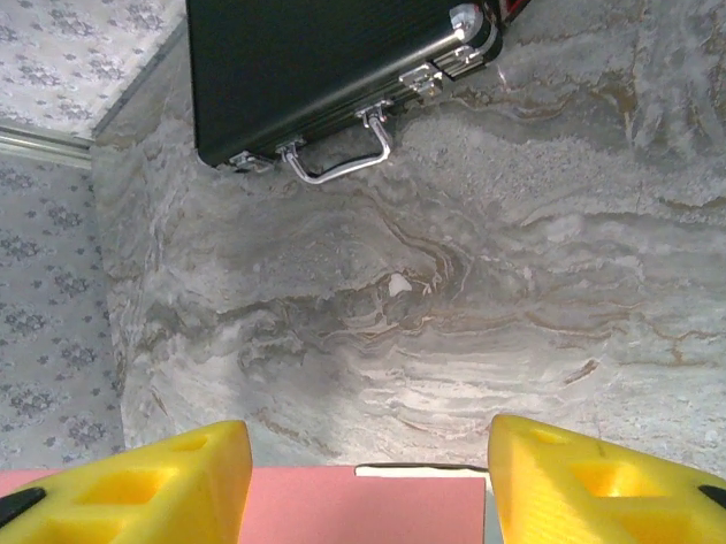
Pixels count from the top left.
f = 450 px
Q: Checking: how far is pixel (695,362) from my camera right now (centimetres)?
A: It's 24.5 centimetres away.
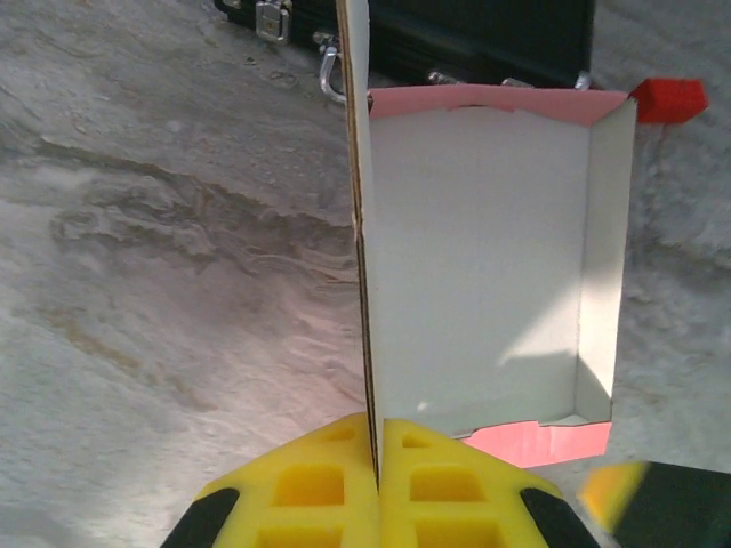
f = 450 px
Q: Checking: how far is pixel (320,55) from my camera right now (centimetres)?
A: It's 37.4 centimetres away.
